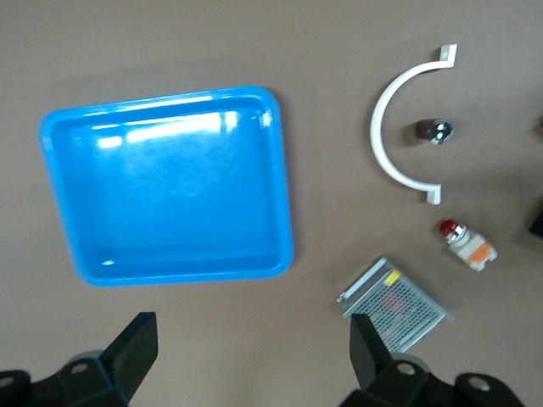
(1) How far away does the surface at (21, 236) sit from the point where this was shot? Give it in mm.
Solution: Roughly 522 millimetres.
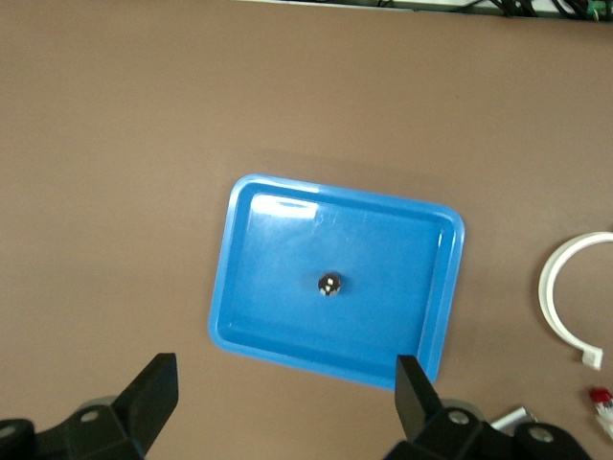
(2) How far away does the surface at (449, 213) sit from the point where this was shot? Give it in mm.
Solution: Roughly 492 millimetres.
